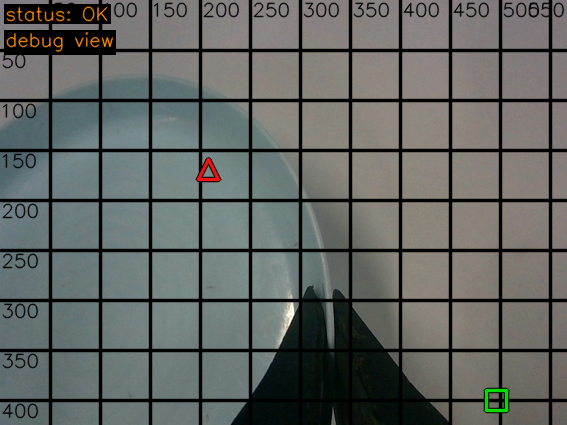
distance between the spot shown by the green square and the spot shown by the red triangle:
12.4 centimetres
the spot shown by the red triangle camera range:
13.0 centimetres
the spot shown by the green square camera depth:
11.4 centimetres
